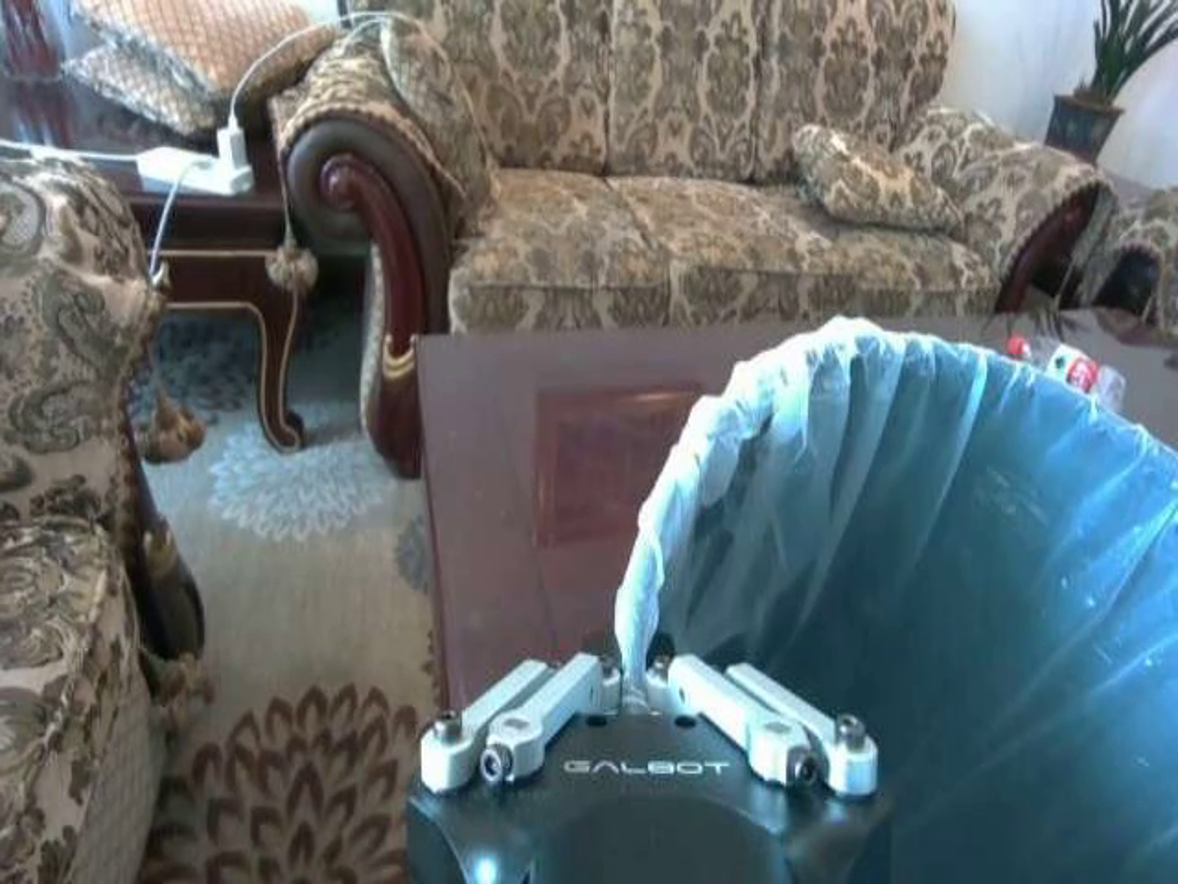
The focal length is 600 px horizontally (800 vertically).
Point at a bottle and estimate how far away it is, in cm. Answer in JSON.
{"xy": [1061, 354], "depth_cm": 105.9}
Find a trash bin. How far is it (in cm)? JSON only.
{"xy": [902, 523], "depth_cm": 26.2}
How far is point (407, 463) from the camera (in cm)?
144.6
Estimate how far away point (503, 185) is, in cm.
164.3
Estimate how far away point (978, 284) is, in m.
1.747
